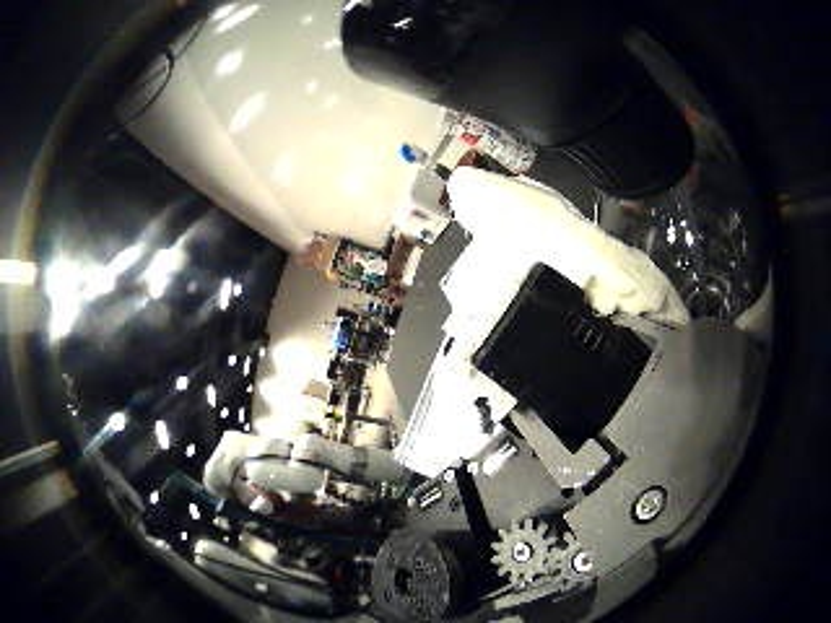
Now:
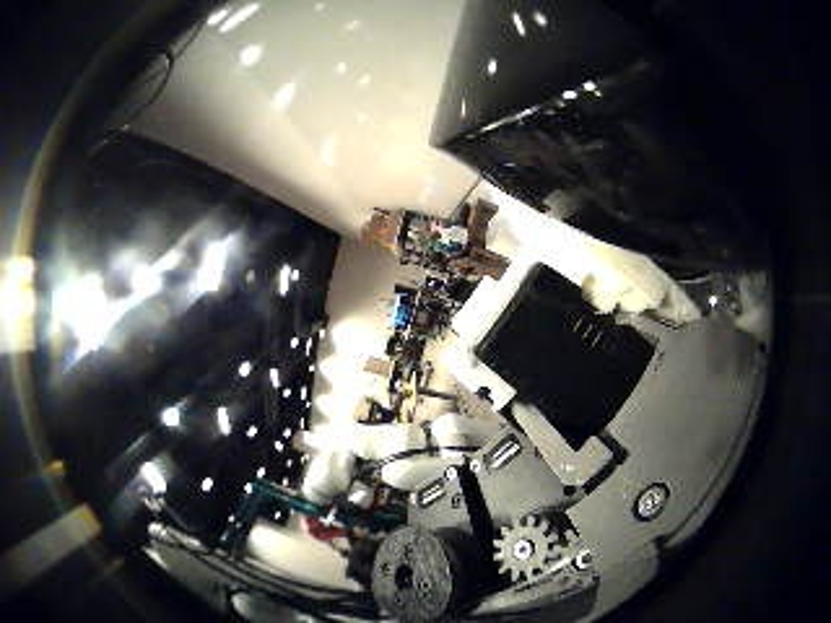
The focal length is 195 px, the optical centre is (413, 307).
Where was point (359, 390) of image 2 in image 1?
[298, 414]
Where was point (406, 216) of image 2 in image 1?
[341, 243]
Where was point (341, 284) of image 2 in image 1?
[282, 304]
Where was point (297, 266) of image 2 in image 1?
[242, 281]
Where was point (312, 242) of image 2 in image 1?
[259, 259]
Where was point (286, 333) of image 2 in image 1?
[225, 350]
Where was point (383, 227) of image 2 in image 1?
[319, 250]
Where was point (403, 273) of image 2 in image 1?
[344, 297]
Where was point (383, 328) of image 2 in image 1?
[321, 351]
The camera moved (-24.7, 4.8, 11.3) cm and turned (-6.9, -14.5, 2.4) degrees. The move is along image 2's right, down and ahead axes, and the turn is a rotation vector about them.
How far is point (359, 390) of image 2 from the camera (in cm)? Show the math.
Match in image 1: (298, 414)
Lens distortion: too large to triangulate
Estimated depth ≈ 587.9 cm
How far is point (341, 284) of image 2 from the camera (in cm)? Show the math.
Match in image 1: (282, 304)
Lens distortion: too large to triangulate
Estimated depth ≈ 613.5 cm
